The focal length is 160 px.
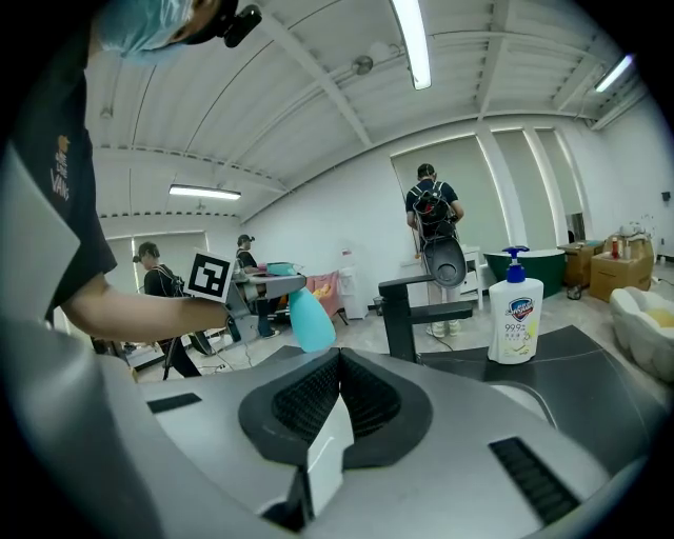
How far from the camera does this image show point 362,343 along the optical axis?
179.2 centimetres

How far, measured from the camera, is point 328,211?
2832 mm

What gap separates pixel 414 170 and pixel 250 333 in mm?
2894

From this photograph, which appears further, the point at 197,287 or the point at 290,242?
the point at 290,242

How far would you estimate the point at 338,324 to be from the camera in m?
2.46

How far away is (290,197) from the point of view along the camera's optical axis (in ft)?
10.26

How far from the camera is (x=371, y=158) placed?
92.57 inches

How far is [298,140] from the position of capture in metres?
1.90

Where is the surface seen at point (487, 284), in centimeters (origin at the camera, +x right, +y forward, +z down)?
(213.5, 179.5, 21.6)

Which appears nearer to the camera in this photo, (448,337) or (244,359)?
(448,337)

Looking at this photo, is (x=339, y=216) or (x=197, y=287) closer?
(x=197, y=287)

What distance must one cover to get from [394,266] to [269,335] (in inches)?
96.57

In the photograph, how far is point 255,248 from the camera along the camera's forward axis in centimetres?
381.7

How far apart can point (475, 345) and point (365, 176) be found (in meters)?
2.77

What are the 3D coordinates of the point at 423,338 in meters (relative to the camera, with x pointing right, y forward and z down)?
(0.907, 1.506, 0.737)

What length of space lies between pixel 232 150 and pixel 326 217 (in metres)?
1.89

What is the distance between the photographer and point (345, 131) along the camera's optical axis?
1.91 metres
